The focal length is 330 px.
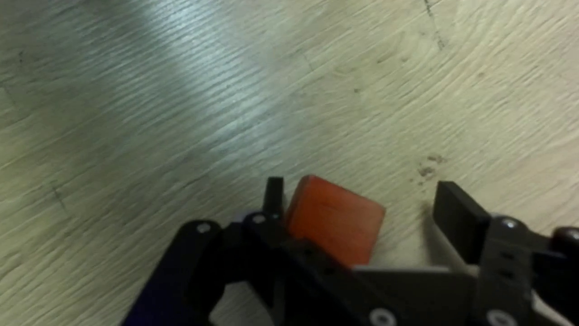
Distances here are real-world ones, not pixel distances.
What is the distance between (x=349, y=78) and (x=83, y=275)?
18.9cm

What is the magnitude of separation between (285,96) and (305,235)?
0.086 meters

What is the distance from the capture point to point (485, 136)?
0.210 meters

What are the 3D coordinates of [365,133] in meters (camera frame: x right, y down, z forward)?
(0.045, -0.019, 0.203)

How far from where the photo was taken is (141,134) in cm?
19.0

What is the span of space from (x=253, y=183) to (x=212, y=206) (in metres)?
0.026

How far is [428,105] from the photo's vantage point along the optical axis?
209mm

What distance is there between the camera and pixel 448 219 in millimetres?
148

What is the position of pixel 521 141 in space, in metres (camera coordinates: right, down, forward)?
(0.147, -0.015, 0.212)

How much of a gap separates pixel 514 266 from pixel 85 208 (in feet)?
0.648

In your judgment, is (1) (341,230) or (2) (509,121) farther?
(2) (509,121)

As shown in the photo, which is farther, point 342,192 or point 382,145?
point 382,145

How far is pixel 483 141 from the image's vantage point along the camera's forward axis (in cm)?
21.0

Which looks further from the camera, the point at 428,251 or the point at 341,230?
the point at 428,251

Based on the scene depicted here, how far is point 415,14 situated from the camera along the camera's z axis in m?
0.214

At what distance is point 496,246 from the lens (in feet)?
0.321

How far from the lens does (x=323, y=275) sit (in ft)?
0.280

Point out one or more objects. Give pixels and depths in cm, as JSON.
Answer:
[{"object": "orange block", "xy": [337, 217], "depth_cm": 16.4}]
